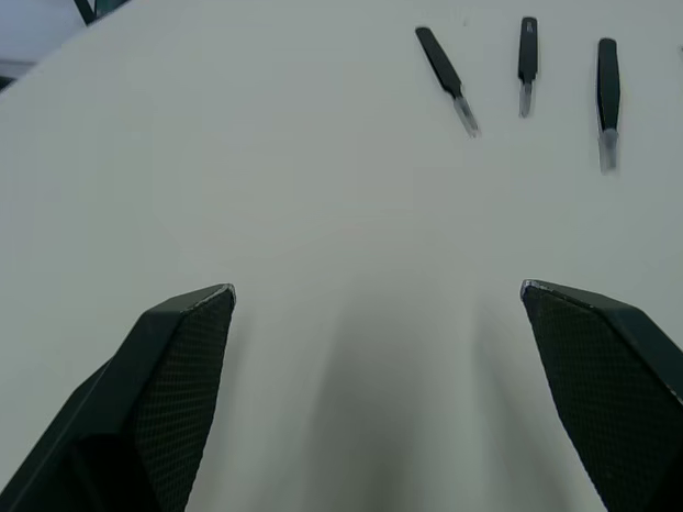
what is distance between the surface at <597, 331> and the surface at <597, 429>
A straight line from the surface at <597, 331> to the surface at <597, 429> would be 17 mm long.

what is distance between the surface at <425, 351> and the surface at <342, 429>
A straight line from the surface at <425, 351> to the surface at <342, 429> would be 34 mm long.

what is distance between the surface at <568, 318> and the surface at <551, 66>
A straight line from the surface at <568, 318> to the surface at <551, 66> would be 198 mm long.

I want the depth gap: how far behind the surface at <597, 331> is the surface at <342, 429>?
The depth of the surface at <342, 429> exceeds that of the surface at <597, 331> by 45 mm.

